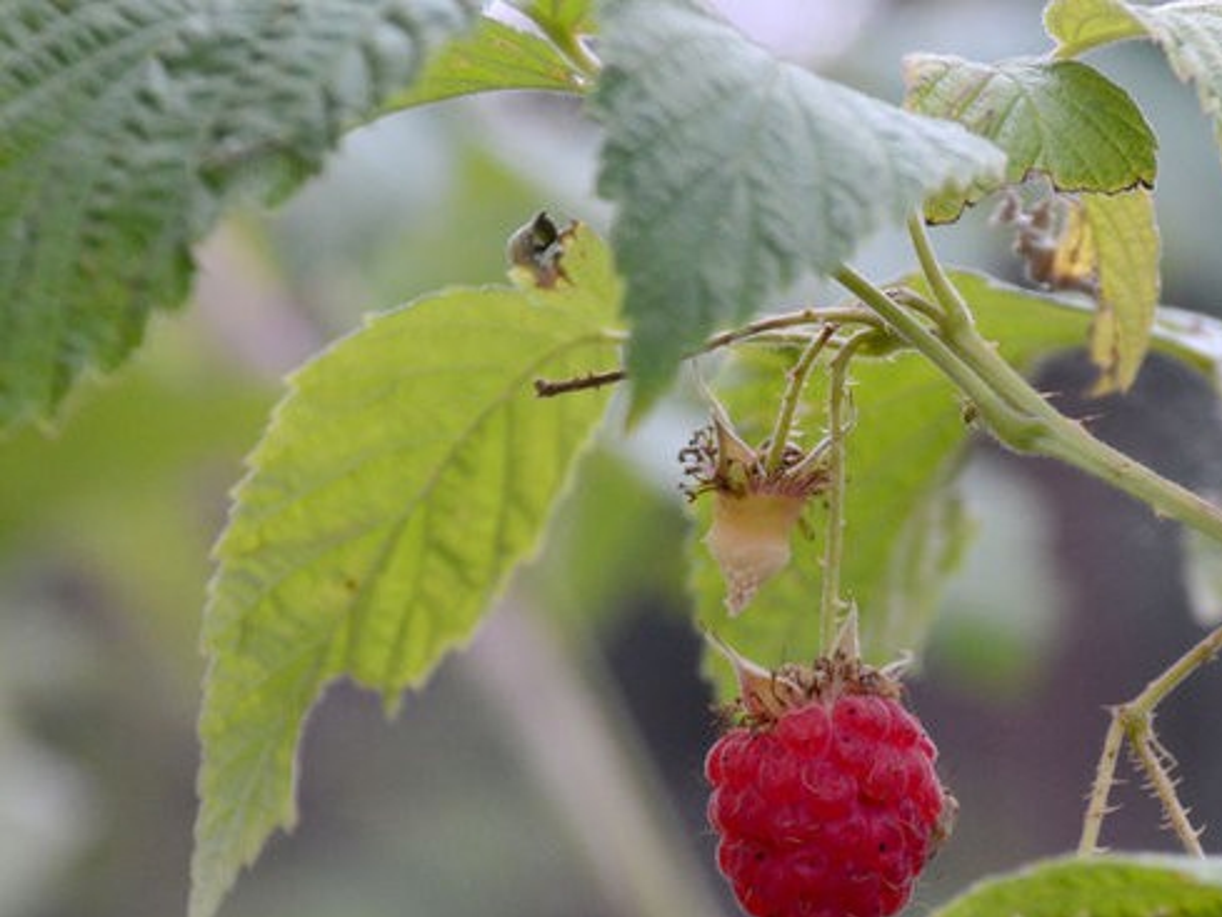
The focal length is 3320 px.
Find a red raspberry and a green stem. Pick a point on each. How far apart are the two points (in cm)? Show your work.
Red raspberry: pixel (825, 808), depth ≈ 24.2 cm
Green stem: pixel (835, 488), depth ≈ 24.3 cm
Offset in the image plane ≈ 2.3 cm
Depth offset = 24.3 - 24.2 = 0.1 cm
Distance = √(offset in the image plane² + depth offset²) = √(2.3² + 0.1²) = 2.3 cm
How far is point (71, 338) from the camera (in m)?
0.206
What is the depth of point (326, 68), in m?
0.201
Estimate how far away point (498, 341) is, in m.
0.260
